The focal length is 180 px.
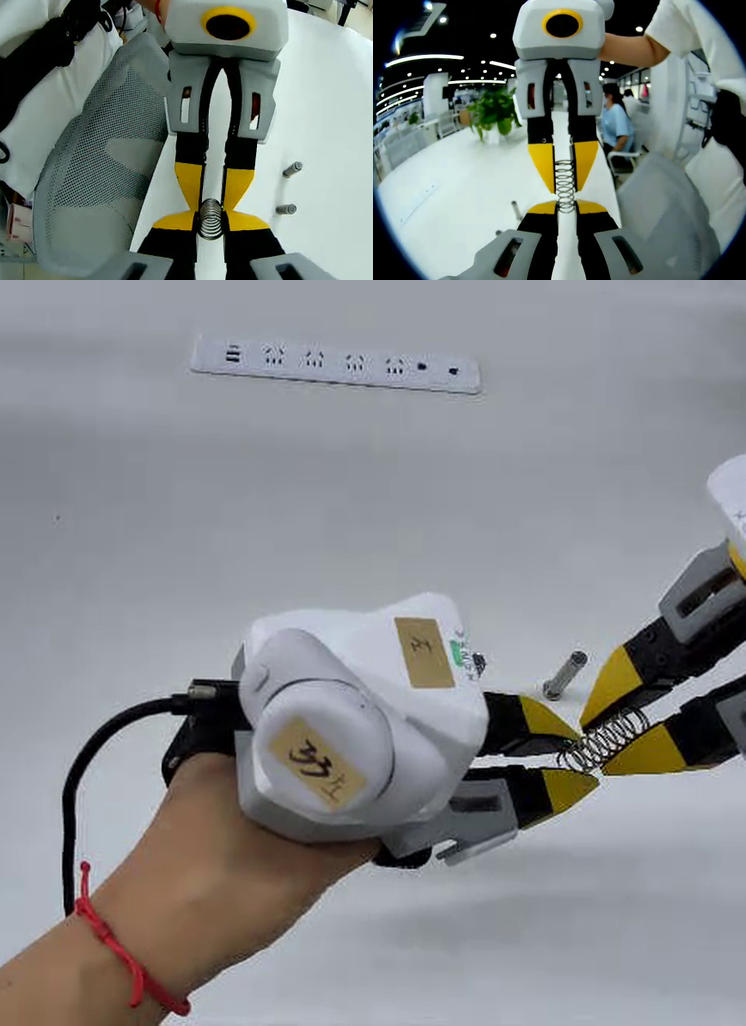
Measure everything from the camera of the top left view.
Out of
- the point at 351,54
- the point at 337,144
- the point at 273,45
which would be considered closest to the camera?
the point at 273,45

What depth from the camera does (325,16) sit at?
158.0cm

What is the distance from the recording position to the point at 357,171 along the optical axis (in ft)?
0.781

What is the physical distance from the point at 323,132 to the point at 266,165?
0.145 metres

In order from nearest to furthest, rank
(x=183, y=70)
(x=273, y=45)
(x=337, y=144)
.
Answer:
(x=273, y=45) → (x=183, y=70) → (x=337, y=144)

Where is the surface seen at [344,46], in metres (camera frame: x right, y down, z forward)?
(0.511, -0.305, 0.367)

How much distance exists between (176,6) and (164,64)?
273 millimetres

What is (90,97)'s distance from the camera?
0.252m

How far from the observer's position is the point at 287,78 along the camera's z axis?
1.152 ft

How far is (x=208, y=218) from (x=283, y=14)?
0.130 meters

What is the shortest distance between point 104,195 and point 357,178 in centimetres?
47.7

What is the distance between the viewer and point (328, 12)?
63.68 inches

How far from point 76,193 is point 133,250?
137mm

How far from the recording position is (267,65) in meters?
0.116

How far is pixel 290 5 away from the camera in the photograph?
1261 millimetres

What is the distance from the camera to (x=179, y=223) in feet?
0.297

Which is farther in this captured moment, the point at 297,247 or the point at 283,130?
the point at 283,130

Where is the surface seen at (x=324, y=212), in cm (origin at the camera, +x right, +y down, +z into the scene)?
(23.4, 13.5, 23.1)

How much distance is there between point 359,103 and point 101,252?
636 millimetres

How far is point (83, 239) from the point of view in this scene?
222 millimetres

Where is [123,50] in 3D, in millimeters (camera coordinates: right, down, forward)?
(-114, -151, 274)

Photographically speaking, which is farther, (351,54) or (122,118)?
(351,54)
